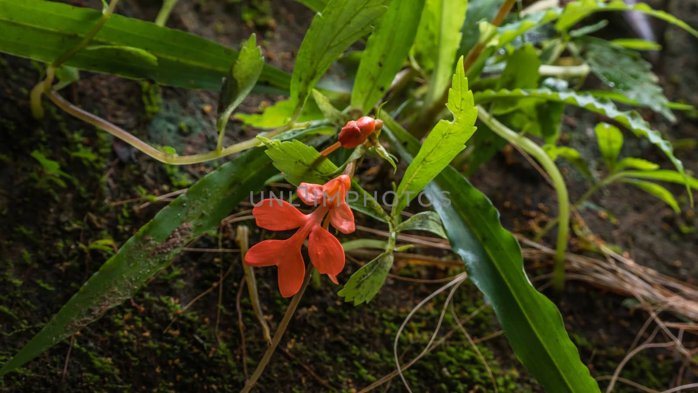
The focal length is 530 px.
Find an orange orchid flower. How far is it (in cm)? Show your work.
Position in the image: (306, 229)
Edge pixels: (278, 288), (350, 179)
Apparent span = √((350 − 278)² + (288 − 179)²) = 131 px
Actual span ≈ 3.0 cm
Distance = focal length × actual span / apparent span = 530 × 3.0 / 131 = 12.1 cm
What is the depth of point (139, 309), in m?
0.176
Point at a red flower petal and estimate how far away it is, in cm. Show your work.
Position in the image: (278, 215)
Edge pixels: (252, 210), (305, 220)
Apparent span = √((305 − 252)² + (220 − 210)²) = 54 px
Actual span ≈ 1.2 cm
Distance = focal length × actual span / apparent span = 530 × 1.2 / 54 = 11.8 cm
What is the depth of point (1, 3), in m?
0.162
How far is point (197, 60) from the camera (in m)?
0.189
